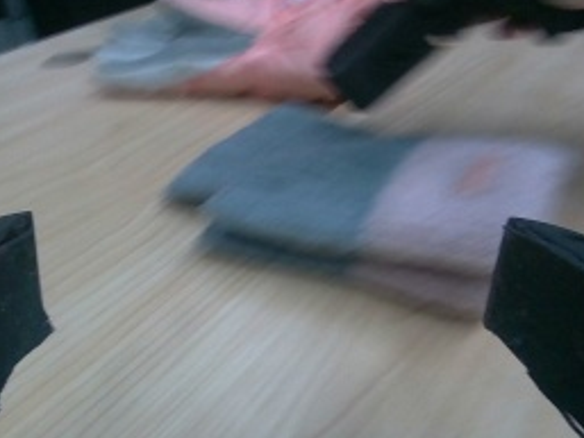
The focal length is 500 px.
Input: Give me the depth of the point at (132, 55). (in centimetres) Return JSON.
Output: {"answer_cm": 36}
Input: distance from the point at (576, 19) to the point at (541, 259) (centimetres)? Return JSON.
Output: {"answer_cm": 15}
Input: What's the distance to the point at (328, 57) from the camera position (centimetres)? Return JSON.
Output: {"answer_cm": 22}
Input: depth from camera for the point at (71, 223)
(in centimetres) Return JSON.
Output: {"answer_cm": 23}
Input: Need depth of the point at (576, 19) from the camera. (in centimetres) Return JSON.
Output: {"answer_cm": 19}
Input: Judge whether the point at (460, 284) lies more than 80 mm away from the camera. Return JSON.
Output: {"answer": true}
